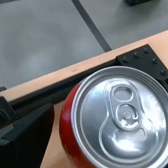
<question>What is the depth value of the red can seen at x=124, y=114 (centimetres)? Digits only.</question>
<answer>7.6</answer>
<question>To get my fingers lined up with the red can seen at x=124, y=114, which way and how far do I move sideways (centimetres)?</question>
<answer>0.5 to the right</answer>
